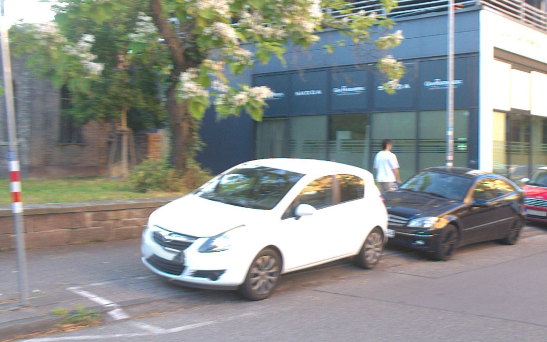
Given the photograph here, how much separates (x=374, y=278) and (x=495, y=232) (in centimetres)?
414

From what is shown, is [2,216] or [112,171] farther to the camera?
[112,171]

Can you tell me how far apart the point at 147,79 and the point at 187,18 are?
17.2 m

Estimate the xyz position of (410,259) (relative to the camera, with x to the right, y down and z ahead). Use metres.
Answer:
(2.25, 1.39, 10.15)

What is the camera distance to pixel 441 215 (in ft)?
33.7

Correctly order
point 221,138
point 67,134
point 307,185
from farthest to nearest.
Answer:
point 67,134, point 221,138, point 307,185

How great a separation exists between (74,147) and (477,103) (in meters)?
16.2

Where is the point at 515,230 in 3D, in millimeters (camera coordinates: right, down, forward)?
(4878, 1155, 12354)

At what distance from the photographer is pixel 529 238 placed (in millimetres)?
13092

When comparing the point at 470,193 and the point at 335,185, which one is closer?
the point at 335,185

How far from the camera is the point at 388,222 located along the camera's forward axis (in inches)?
375

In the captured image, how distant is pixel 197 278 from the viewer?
698 cm

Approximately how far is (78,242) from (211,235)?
3.63 meters

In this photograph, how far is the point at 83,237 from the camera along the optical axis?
986 cm

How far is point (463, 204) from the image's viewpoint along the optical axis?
10713 millimetres

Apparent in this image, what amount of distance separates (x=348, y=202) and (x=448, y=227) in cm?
263

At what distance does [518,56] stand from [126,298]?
17.2 meters

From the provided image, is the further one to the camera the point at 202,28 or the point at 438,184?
the point at 438,184

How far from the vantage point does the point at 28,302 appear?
6357mm

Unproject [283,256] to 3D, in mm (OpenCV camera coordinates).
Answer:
(125, 986, 7548)

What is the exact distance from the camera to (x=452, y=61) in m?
16.9

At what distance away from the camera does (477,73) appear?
1838 cm

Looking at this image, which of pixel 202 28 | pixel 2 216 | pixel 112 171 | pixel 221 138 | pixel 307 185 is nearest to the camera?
pixel 202 28
